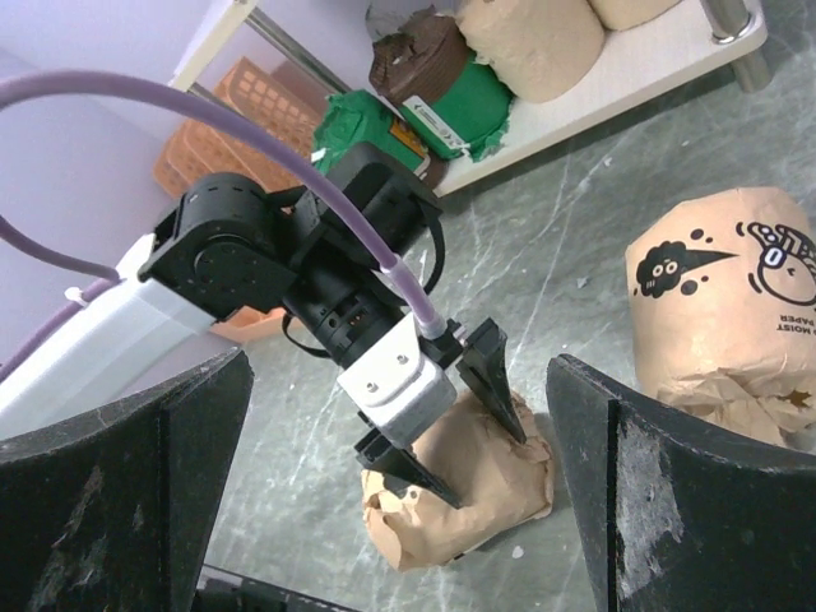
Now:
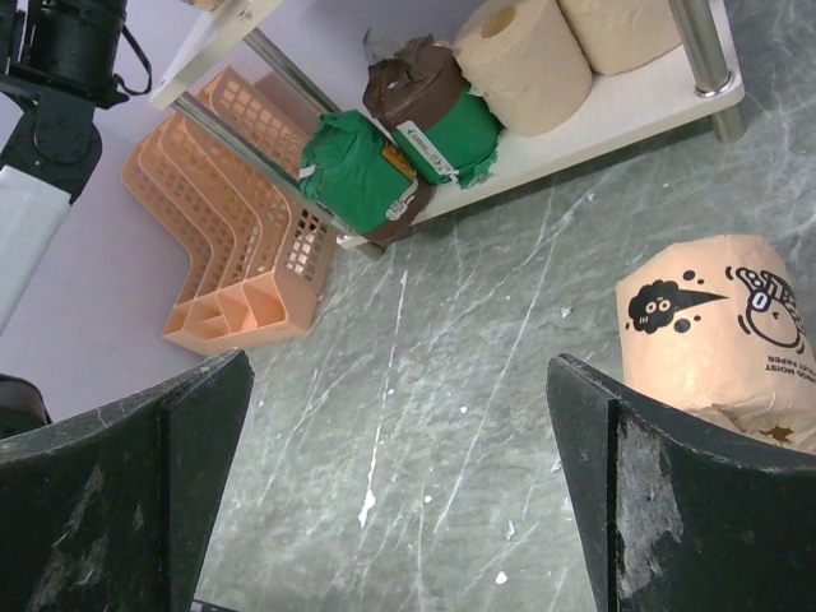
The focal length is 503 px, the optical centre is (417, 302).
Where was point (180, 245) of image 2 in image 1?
hidden
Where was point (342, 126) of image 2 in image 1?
[348, 107]
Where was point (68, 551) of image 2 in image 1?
on the gripper
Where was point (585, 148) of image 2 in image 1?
[597, 110]
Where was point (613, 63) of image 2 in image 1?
[626, 16]
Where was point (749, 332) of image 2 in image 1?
[760, 290]
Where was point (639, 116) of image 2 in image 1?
[652, 71]
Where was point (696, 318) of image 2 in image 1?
[704, 278]
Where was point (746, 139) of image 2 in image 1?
[773, 86]
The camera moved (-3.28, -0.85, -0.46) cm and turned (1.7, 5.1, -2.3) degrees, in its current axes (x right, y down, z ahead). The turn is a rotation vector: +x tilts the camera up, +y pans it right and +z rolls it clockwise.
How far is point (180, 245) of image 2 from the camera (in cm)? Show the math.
In image 1: hidden, so can't triangulate
Depth by eye ≈ 100.5 cm
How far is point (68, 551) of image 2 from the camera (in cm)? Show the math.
In image 1: it moves with the camera, so can't triangulate
Depth by eye ≈ 6.9 cm
